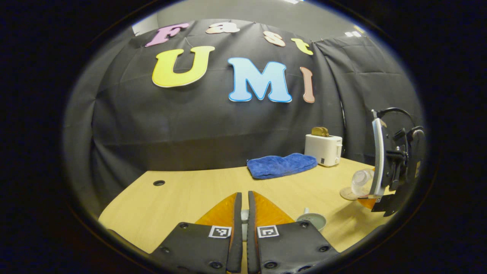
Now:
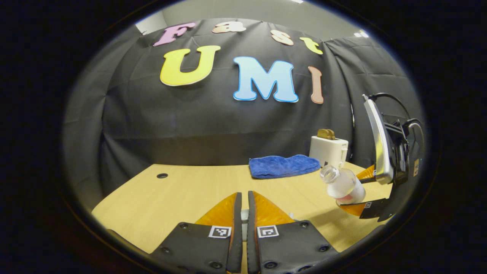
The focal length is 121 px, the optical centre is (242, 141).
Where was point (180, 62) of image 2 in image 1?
[174, 63]
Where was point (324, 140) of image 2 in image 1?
[319, 138]
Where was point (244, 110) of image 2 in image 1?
[240, 112]
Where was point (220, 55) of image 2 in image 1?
[214, 56]
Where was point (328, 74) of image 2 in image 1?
[319, 74]
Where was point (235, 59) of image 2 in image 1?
[229, 60]
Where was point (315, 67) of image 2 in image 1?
[306, 67]
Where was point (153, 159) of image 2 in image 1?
[147, 165]
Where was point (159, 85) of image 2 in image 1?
[151, 87]
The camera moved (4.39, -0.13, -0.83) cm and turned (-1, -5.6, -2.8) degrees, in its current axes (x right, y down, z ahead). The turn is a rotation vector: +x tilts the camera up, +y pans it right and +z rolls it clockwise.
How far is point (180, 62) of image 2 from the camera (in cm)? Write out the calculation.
In image 1: (174, 63)
Lens distortion: too large to triangulate
Depth by eye ~ 47.0 cm
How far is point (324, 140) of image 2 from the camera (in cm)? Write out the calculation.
In image 1: (319, 138)
Lens distortion: too large to triangulate
Depth by eye ~ 54.3 cm
